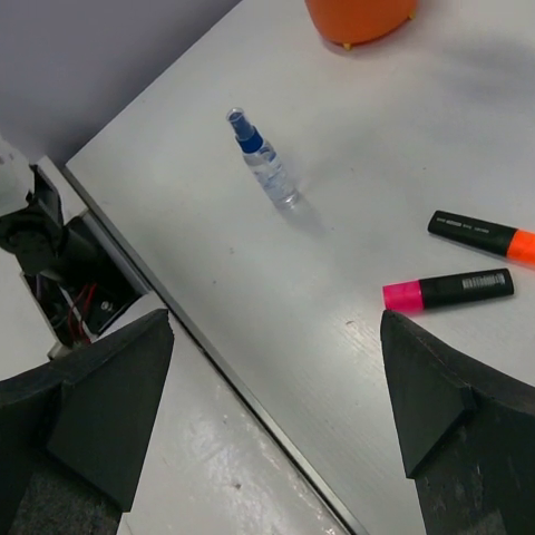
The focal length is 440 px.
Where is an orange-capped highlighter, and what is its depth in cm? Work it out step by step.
Location: (516, 244)
Edges: (489, 251), (496, 224)
Size in the image = √((496 − 489)² + (251 − 224)²) = 28 px
Real size ≈ 2.4 cm
Distance from the camera = focal length × real size ÷ size in the image = 440 × 2.4 ÷ 28 = 37.7 cm
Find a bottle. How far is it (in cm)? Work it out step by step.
Location: (261, 156)
Edges: (249, 165), (274, 149)
Size in the image = √((274 − 249)² + (165 − 149)²) = 30 px
Real size ≈ 3.0 cm
Distance from the camera = focal length × real size ÷ size in the image = 440 × 3.0 ÷ 30 = 44.0 cm
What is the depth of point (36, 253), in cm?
45.5
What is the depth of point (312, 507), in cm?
33.4
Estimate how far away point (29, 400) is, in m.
0.073
